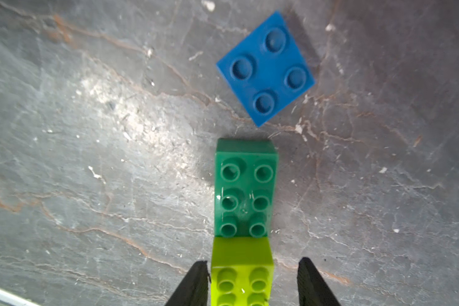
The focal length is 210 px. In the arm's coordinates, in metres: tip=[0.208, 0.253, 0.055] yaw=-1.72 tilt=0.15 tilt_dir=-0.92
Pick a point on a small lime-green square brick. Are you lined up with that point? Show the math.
Small lime-green square brick: pixel (241, 255)
Where the gripper would land: (250, 266)
Offset right in the image ≈ -0.004 m
Offset up in the image ≈ 0.002 m
Image right, in the arm's axes = (cos(yaw), sin(yaw)) = (cos(-1.72), sin(-1.72)) = (-0.149, -0.989)
Image up, in the arm's axes = (-sin(yaw), cos(yaw)) = (0.989, -0.149)
Move = offset right × image right + offset up × image up = -0.004 × (-0.149, -0.989) + 0.002 × (0.989, -0.149) = (0.003, 0.004) m
Target = tip + move = (0.208, 0.253) + (0.003, 0.004) = (0.211, 0.257) m
Distance to move = √(0.003² + 0.004²) = 0.005 m
Lined up (within 0.02 m)? 0.005 < 0.02, so yes
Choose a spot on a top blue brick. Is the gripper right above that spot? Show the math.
Top blue brick: pixel (264, 70)
Where the gripper would land: (250, 266)
Offset right in the image ≈ 0.007 m
Offset up in the image ≈ 0.083 m
Image right, in the arm's axes = (cos(yaw), sin(yaw)) = (cos(-1.72), sin(-1.72)) = (-0.149, -0.989)
Image up, in the arm's axes = (-sin(yaw), cos(yaw)) = (0.989, -0.149)
Move = offset right × image right + offset up × image up = 0.007 × (-0.149, -0.989) + 0.083 × (0.989, -0.149) = (0.081, -0.019) m
Target = tip + move = (0.208, 0.253) + (0.081, -0.019) = (0.289, 0.234) m
Distance to move = √(0.081² + (-0.019)²) = 0.083 m
Lined up (within 0.02 m)? 0.083 ≥ 0.02, so no
